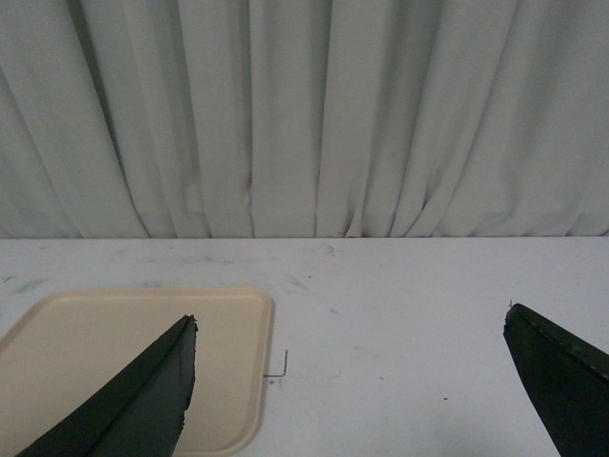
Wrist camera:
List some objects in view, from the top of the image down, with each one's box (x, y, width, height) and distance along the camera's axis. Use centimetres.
gray curtain: [0, 0, 609, 238], 51.5 cm
beige plastic tray: [0, 288, 272, 169], 43.5 cm

